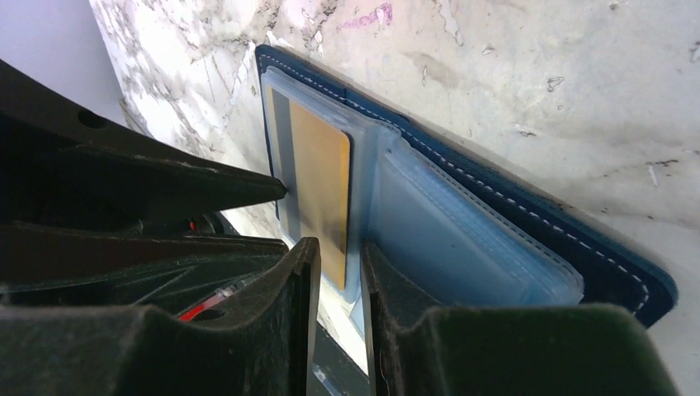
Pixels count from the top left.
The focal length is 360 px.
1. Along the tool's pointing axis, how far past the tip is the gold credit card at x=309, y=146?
21 millimetres.
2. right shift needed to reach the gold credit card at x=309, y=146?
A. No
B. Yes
A
